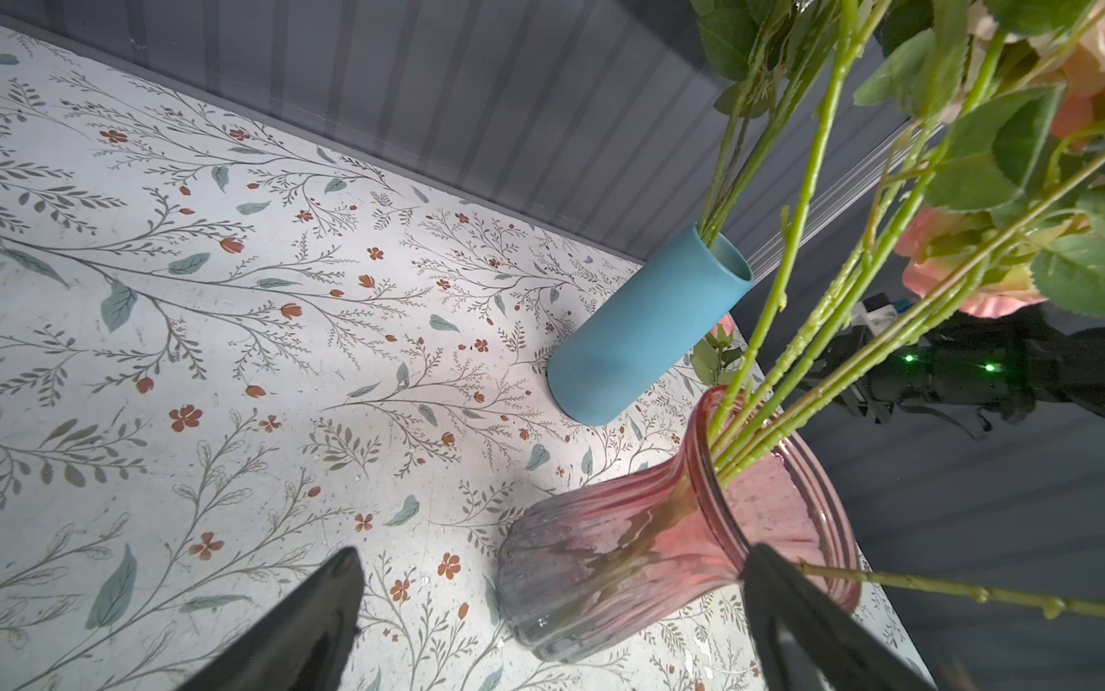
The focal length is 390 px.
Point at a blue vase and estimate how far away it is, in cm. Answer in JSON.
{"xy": [692, 281], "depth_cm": 30.9}
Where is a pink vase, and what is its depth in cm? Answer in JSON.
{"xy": [616, 550], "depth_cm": 21.9}
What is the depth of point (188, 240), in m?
0.313
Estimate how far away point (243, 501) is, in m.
0.243
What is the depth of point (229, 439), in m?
0.256
